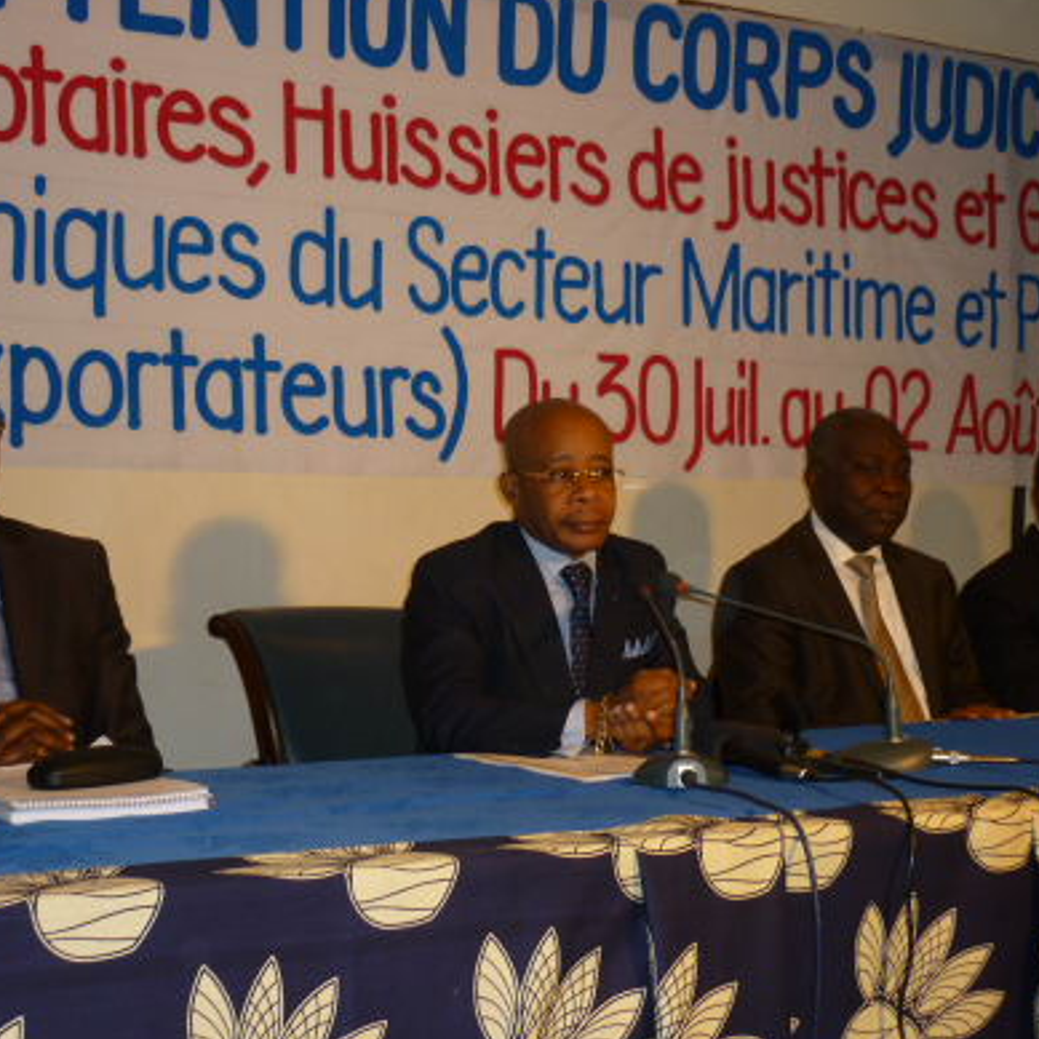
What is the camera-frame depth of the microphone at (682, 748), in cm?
224.5
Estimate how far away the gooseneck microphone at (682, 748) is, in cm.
224.5
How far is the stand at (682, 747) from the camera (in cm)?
224.5
